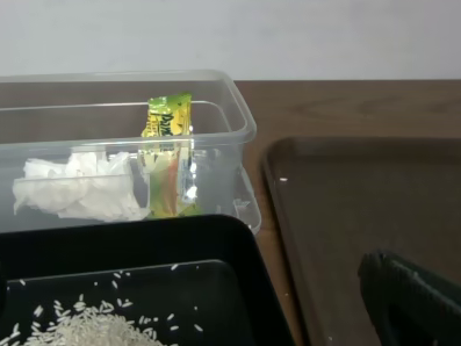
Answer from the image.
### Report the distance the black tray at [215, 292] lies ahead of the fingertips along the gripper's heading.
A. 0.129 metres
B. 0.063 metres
A.

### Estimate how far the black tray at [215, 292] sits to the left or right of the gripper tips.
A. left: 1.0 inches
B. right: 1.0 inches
B.

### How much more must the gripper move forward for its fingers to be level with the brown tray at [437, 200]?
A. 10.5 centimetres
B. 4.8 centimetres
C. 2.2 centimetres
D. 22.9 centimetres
D.

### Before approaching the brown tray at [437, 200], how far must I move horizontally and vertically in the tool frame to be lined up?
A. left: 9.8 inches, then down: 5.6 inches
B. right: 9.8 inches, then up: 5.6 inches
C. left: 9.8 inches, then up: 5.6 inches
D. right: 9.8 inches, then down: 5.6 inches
D.

